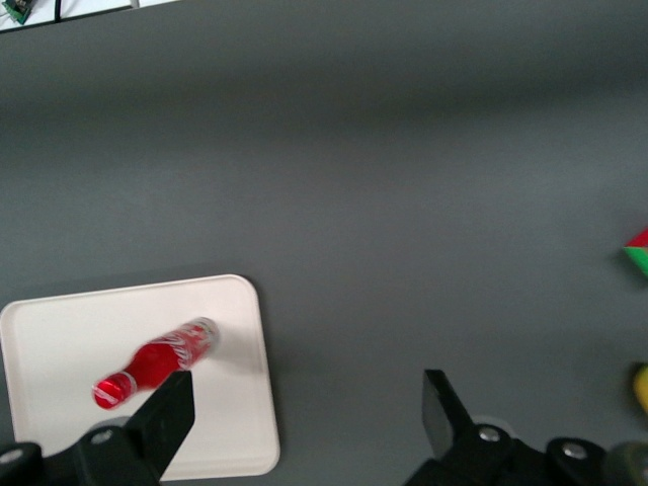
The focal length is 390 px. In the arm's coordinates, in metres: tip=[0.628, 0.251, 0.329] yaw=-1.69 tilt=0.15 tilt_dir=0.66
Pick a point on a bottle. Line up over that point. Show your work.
Bottle: at (156, 361)
Where the gripper would land: (352, 279)
Offset right in the picture: about -0.192 m
Offset up in the picture: about -0.067 m
Picture right, in the arm's axes = (cos(yaw), sin(yaw)) = (cos(-1.69), sin(-1.69)) = (-0.119, -0.993)
Picture up, in the arm's axes = (-sin(yaw), cos(yaw)) = (0.993, -0.119)
Move = offset right * picture right + offset up * picture up = -0.192 * (-0.119, -0.993) + (-0.067) * (0.993, -0.119) = (-0.044, 0.199) m
Goal = tip + move = (0.628, 0.251) + (-0.044, 0.199) = (0.584, 0.450) m
Distance to move = sqrt((-0.044)^2 + 0.199^2) = 0.204 m
Lined up to begin with (within 0.02 m)? 0.204 >= 0.02, so no
